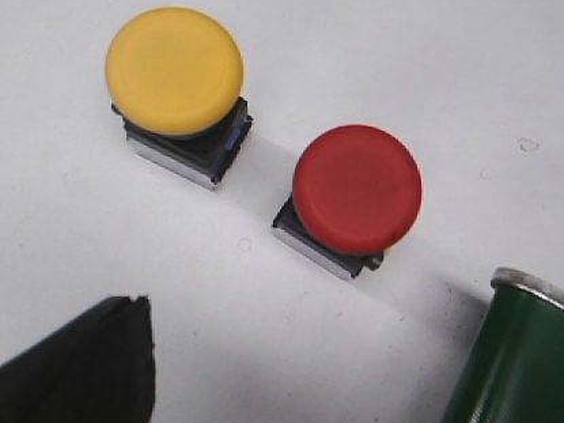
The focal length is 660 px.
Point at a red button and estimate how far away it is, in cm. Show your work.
Location: (356, 192)
Opposite edges: (292, 190), (420, 190)
Size in pixels = 420 - 292 = 128 px
Actual size ~ 3.7 cm
Distance = focal length * actual size / size in pixels = 660 * 3.7 / 128 = 19.1 cm
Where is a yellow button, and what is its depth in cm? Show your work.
Location: (174, 64)
Opposite edges: (106, 71), (242, 71)
Size in pixels = 242 - 106 = 136 px
Actual size ~ 3.7 cm
Distance = focal length * actual size / size in pixels = 660 * 3.7 / 136 = 18.0 cm
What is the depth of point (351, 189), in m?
0.192
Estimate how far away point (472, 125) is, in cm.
28.6
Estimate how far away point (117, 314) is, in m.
0.098
